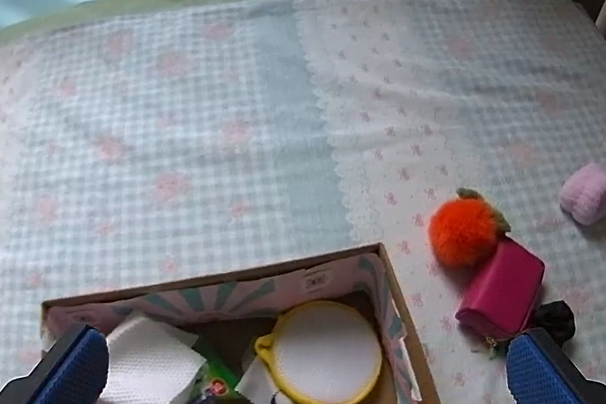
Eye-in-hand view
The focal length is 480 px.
Input: Rotate the picture 90 degrees clockwise. Does the green packet @ (217,382) end up below or above the pink pouch?
Output: Above
Input: A crop window starts centred on the image; to bring it closer to the orange plush fruit @ (465,228), should it slide left or right?
Output: Right
Input: Once the photo is flipped top to bottom, which side of the frame holds the pink pouch, left or right?
Output: Right
Input: With pixel columns counted from the left edge, is the centre column minus the orange plush fruit @ (465,228)'s column negative or positive?
Output: Negative
